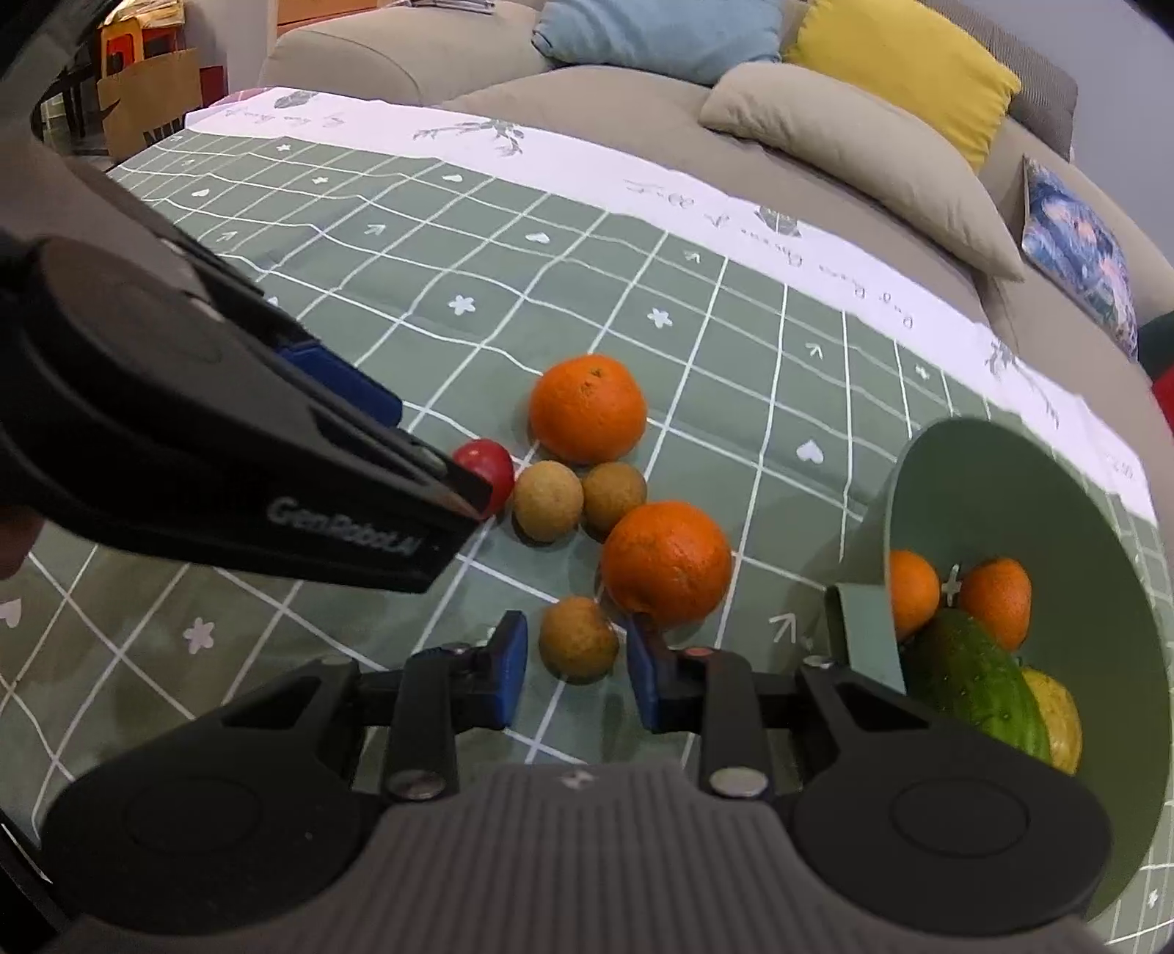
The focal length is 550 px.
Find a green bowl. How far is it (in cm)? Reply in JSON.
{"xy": [972, 492], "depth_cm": 19.6}
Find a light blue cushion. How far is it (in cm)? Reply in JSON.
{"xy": [695, 41], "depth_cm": 68.3}
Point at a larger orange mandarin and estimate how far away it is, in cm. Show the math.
Location: (666, 564)
Opposite edges: (610, 533), (725, 591)
Apparent size = sqrt((725 - 610)^2 + (591 - 533)^2) = 129 px
True size: about 4.2 cm
Depth = focal length * true size / apparent size = 550 * 4.2 / 129 = 17.9 cm
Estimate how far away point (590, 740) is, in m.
0.17
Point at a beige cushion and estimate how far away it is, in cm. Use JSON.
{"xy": [829, 124], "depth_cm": 49.5}
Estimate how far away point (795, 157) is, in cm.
54.9
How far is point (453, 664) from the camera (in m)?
0.10
